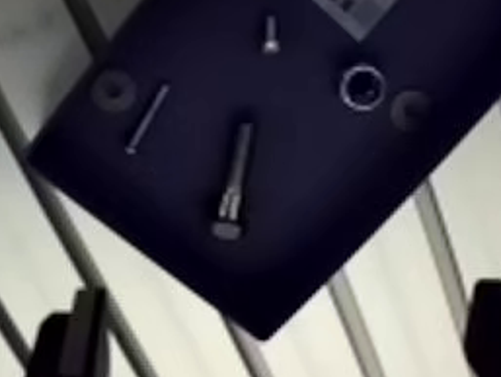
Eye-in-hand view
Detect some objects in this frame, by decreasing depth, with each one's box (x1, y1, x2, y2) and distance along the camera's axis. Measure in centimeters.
1. gray washer: [90, 68, 138, 113], 29.8 cm
2. metal bolt: [212, 121, 253, 240], 29.7 cm
3. gray washer: [390, 90, 431, 133], 29.1 cm

